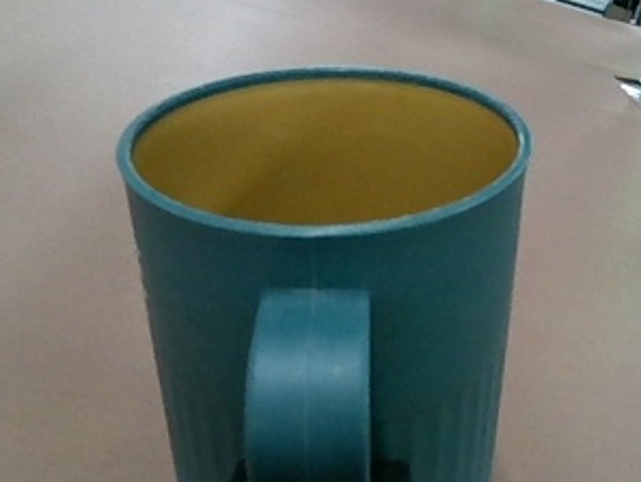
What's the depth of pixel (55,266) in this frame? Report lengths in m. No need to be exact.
0.28 meters
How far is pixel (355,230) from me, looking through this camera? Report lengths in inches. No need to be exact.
5 inches
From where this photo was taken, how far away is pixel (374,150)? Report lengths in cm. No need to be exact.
20 centimeters
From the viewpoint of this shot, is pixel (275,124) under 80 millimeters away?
no
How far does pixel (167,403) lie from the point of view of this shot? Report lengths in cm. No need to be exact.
17 centimeters
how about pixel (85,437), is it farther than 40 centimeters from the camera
no
